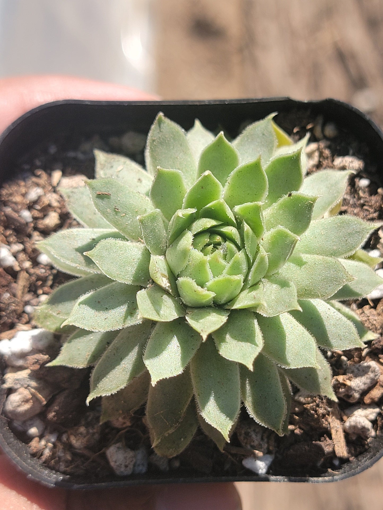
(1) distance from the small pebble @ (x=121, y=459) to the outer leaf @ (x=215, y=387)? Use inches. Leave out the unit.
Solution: 1.1
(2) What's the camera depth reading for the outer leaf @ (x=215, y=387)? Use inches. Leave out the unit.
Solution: 3.7
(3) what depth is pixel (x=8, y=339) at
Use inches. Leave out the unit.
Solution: 4.5
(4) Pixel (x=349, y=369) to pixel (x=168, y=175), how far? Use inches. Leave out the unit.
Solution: 2.1
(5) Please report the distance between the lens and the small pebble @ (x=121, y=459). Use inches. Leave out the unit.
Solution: 4.3
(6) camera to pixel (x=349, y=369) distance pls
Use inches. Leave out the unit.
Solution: 4.4
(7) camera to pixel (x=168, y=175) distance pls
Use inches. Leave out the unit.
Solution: 3.7
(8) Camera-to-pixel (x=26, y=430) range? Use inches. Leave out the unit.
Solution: 4.4
